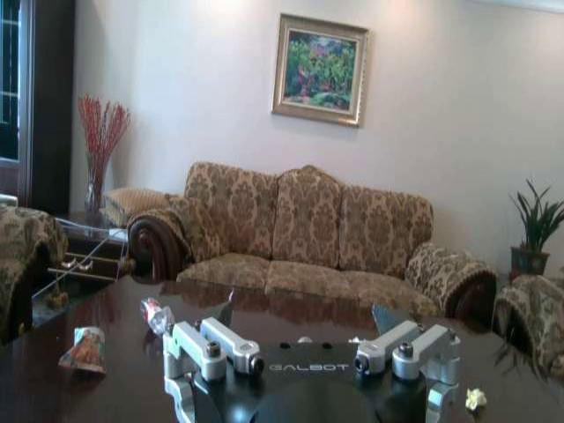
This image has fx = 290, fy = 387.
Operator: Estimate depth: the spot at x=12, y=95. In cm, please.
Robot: 224.8
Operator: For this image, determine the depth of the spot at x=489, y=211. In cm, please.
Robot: 269.8
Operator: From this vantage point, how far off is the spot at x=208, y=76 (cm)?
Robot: 262.6
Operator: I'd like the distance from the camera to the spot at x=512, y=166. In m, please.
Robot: 2.684
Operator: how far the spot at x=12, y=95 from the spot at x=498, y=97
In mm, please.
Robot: 4166
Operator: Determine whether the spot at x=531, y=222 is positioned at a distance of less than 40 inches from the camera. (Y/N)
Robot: N
